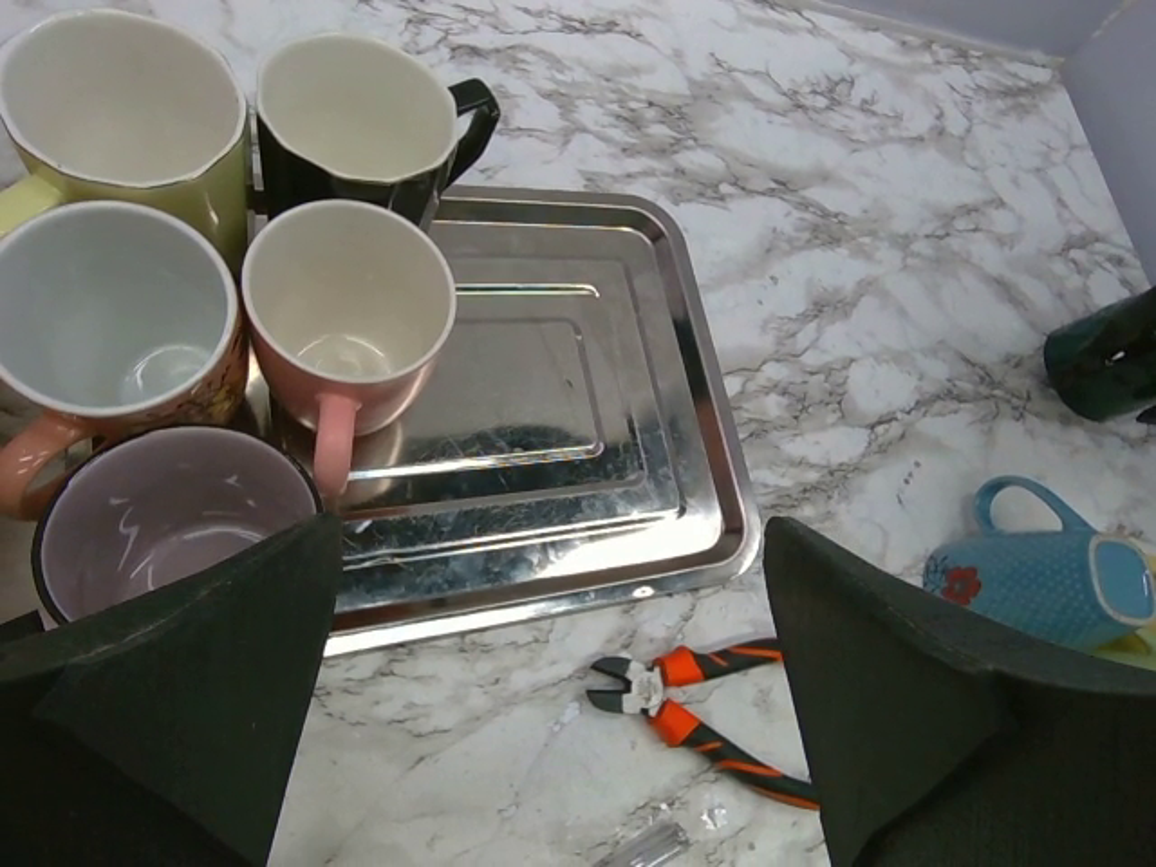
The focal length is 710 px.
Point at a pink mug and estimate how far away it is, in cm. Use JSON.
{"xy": [347, 318], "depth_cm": 36.0}
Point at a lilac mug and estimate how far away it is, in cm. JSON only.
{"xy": [172, 524], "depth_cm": 30.4}
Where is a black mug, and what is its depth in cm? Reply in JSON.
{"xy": [354, 118], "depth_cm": 30.2}
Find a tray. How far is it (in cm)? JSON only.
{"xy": [524, 389], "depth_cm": 41.1}
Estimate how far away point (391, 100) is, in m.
0.310
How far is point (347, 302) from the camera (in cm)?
34.6
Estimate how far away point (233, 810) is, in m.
0.103
